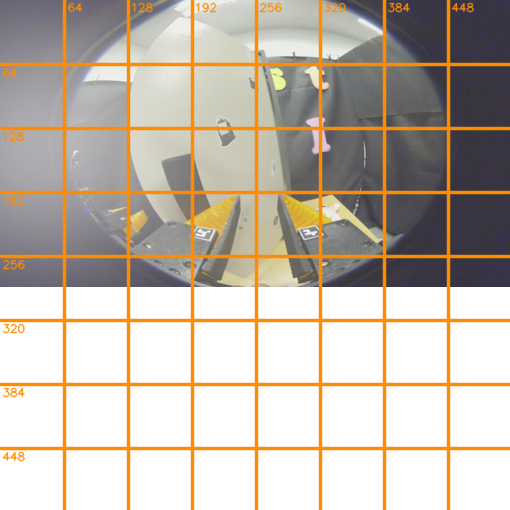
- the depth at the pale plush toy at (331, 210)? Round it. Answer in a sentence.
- From the lens, the pale plush toy at (331, 210) is about 19 inches away.
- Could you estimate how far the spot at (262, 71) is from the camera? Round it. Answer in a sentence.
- In camera coordinates, the spot at (262, 71) has a depth of 14 inches.
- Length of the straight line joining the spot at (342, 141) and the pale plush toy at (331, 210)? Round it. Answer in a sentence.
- The actual distance between the spot at (342, 141) and the pale plush toy at (331, 210) is close to 24 inches.
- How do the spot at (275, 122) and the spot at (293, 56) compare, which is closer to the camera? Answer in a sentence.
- Of the spot at (275, 122) and the spot at (293, 56), nearest the camera position is the spot at (275, 122).
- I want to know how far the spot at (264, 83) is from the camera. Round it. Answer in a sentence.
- The camera is separated from the spot at (264, 83) by 14 inches.
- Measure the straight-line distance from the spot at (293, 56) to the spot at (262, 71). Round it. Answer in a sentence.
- The Euclidean distance from the spot at (293, 56) to the spot at (262, 71) measures 31 inches.
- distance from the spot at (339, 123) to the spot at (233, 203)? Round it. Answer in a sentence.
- The real-world distance between the spot at (339, 123) and the spot at (233, 203) is approximately 39 inches.
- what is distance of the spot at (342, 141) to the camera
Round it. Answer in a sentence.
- In camera coordinates, the spot at (342, 141) has a depth of 32 inches.
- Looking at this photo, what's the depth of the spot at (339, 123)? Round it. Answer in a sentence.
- Along the camera's viewing axis, the spot at (339, 123) is 32 inches out.
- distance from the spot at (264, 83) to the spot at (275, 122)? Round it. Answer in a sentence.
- Measured in 3D, the distance from the spot at (264, 83) to the spot at (275, 122) is 6 inches.
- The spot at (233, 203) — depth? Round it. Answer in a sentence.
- Seen from the camera, the spot at (233, 203) lies at a depth of 5 inches.
